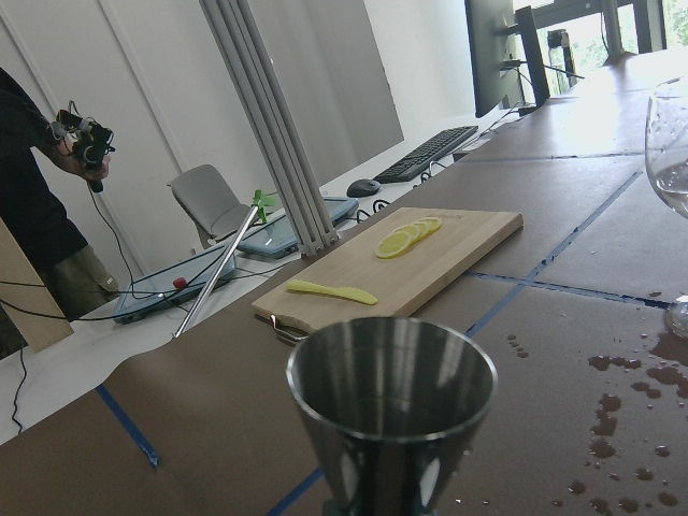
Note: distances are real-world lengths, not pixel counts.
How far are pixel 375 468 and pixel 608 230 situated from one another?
1.830 ft

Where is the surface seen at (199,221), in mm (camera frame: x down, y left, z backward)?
(-162, 604, -2083)

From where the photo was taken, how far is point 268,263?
118.9cm

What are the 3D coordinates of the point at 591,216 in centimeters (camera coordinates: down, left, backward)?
(-5.8, -32.2, -65.0)

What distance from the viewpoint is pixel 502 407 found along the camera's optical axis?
16.06 inches

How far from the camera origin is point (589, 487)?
323 millimetres

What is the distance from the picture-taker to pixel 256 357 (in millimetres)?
609

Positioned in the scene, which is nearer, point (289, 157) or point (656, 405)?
point (656, 405)

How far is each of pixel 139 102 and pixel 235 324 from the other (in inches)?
84.17

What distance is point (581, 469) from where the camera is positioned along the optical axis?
33.6 cm

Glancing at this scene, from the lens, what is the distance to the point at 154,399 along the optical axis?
60.0cm

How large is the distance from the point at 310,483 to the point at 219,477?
92 mm

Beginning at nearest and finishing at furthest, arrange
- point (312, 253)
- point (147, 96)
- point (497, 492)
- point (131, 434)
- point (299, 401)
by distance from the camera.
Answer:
point (299, 401), point (497, 492), point (131, 434), point (312, 253), point (147, 96)

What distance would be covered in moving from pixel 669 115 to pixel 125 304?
1.122 meters

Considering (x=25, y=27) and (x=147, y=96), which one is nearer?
(x=25, y=27)

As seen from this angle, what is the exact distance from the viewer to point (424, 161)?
1.484 metres

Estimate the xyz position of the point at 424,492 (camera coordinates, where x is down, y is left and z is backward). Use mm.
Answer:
(73, -25, -157)

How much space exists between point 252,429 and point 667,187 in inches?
16.23

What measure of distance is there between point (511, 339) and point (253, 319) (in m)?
0.365

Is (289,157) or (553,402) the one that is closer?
(553,402)

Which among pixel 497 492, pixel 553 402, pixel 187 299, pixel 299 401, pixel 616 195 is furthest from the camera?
pixel 187 299

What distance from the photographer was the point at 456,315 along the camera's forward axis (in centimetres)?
54.9

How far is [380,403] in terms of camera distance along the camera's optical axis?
196mm
